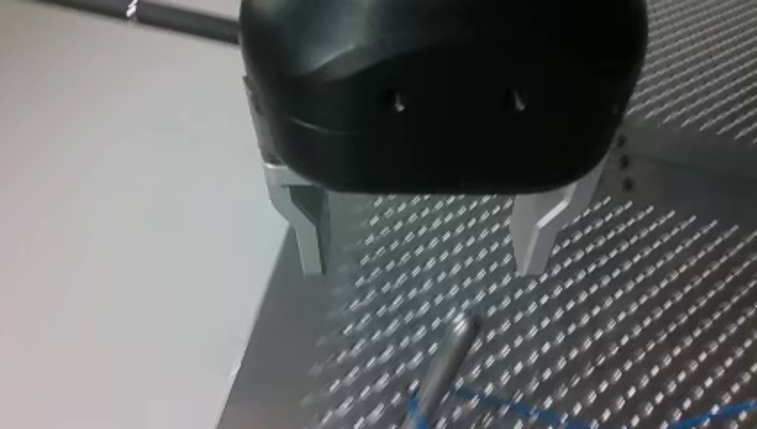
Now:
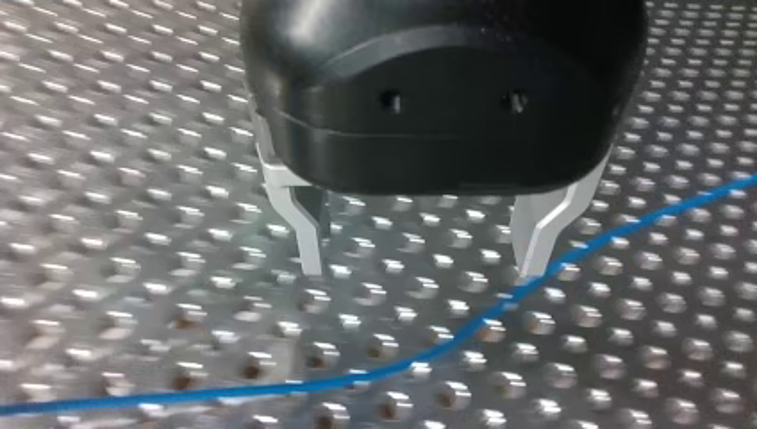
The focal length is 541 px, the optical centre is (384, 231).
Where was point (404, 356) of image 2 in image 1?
out of view
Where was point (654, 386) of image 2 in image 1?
out of view
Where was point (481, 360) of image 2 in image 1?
out of view
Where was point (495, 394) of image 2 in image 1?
out of view
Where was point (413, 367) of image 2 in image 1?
out of view
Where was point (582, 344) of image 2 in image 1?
out of view
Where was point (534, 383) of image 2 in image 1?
out of view
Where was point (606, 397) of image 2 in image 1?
out of view
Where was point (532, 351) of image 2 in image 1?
out of view
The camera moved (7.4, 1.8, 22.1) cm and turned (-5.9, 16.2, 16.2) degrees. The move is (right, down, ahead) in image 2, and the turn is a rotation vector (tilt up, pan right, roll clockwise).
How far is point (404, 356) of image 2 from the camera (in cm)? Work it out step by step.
In image 1: out of view, so can't triangulate
Depth: about 17.9 cm
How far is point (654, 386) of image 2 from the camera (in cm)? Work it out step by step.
In image 1: out of view, so can't triangulate
Depth: about 19.1 cm
